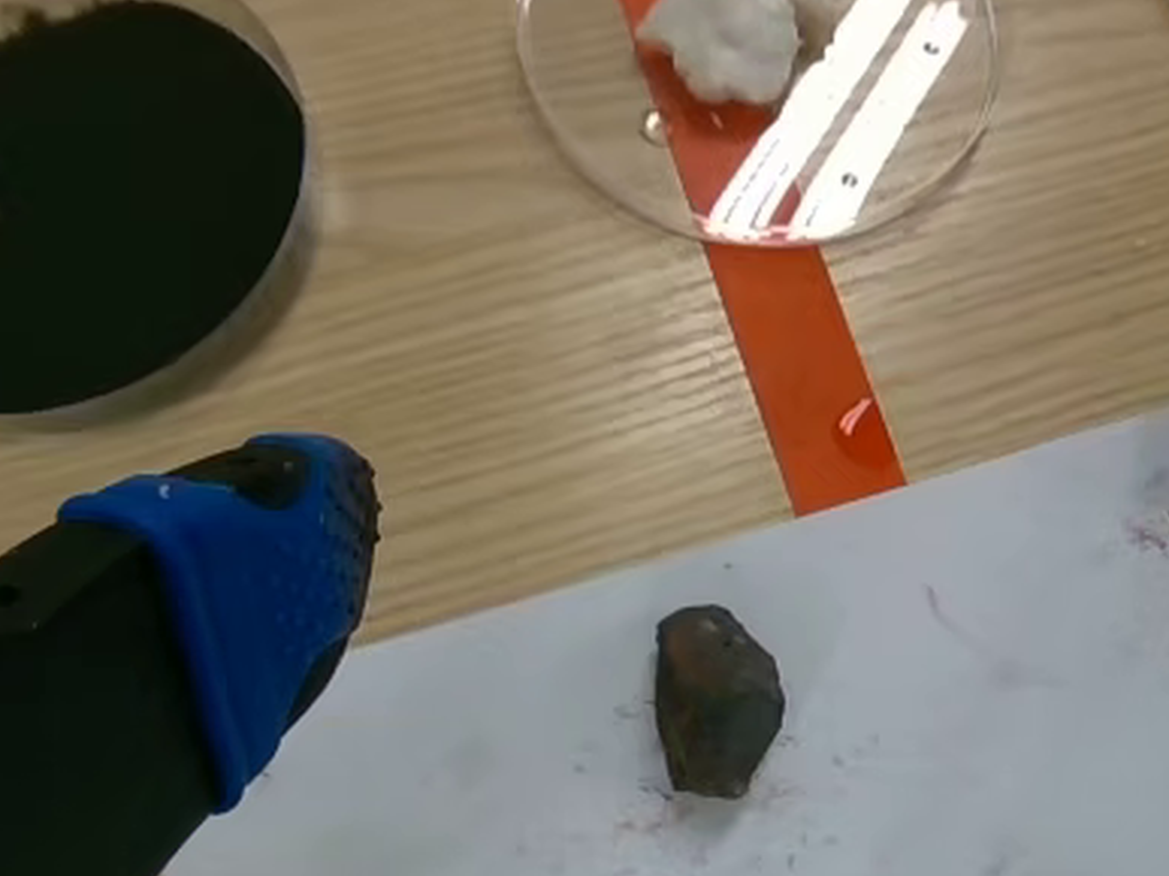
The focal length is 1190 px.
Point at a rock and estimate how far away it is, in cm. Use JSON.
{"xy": [720, 696], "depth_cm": 17.0}
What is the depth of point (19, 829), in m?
0.072
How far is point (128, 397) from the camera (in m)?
0.198
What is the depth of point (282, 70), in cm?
21.7
